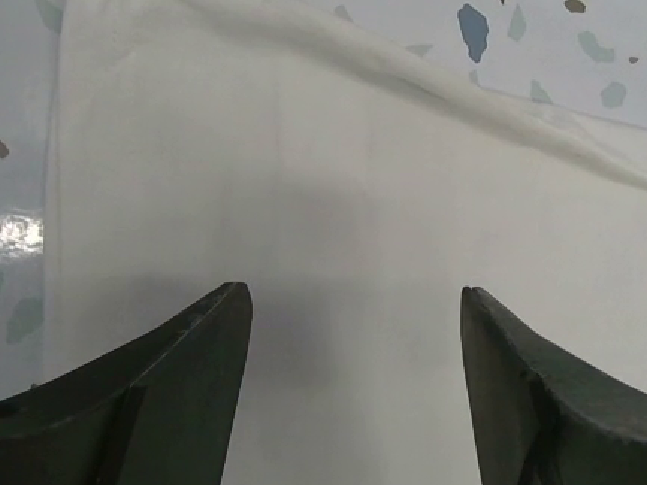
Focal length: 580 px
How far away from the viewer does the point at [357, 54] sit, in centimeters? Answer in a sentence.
The point at [357, 54] is at a depth of 19.6cm.
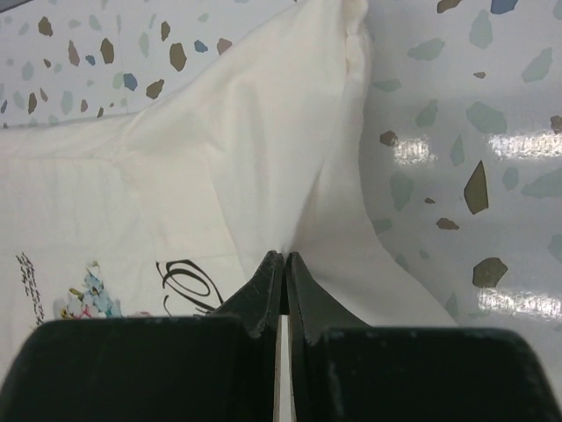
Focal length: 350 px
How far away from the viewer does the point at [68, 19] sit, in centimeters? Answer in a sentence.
The point at [68, 19] is at a depth of 27.8cm.
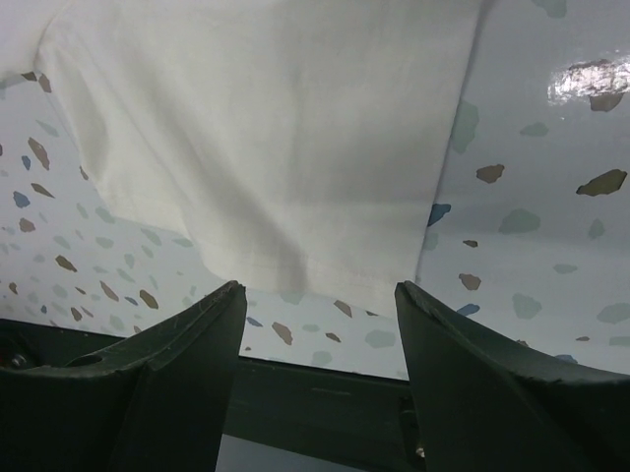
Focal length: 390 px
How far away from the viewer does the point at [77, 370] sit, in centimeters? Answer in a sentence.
The point at [77, 370] is at a depth of 6.1cm.
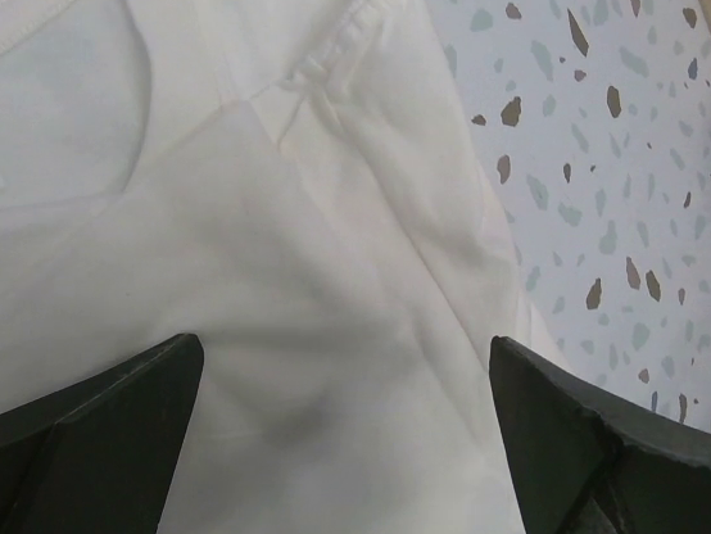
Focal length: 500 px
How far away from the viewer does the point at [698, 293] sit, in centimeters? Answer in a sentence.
The point at [698, 293] is at a depth of 32.4cm.
